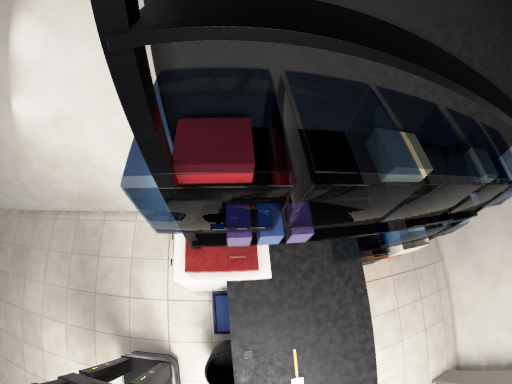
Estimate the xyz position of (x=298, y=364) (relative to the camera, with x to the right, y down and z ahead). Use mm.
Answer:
(257, 1045, 1076)

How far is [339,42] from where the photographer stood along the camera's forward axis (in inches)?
11.31

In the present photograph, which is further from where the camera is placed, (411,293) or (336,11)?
(411,293)

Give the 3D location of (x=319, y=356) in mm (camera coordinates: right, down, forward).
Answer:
(394, 1020, 1106)

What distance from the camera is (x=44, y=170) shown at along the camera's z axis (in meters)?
1.398

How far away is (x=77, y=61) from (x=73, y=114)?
399 millimetres

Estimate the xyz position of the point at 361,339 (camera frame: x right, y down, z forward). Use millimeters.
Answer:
(701, 980, 1167)

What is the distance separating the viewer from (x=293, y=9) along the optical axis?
350 millimetres

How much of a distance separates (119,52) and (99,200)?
2188 millimetres

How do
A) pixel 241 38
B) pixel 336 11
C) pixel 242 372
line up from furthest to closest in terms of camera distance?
pixel 242 372 → pixel 336 11 → pixel 241 38

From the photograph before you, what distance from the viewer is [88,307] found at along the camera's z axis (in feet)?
5.338

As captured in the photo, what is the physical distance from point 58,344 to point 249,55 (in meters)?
2.978

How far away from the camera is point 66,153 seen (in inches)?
50.84

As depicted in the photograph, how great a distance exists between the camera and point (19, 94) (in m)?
0.743

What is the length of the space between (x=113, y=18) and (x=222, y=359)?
7.311 feet

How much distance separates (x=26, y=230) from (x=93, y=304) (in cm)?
153.1

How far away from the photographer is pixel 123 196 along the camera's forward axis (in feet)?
6.322

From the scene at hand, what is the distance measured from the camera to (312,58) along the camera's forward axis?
637 millimetres

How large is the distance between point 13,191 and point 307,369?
11.200 ft

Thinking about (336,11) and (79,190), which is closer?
(336,11)

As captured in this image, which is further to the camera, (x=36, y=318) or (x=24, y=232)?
(x=24, y=232)

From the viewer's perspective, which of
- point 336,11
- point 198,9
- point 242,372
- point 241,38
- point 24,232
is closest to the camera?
point 241,38

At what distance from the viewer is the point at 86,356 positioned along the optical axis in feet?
4.465
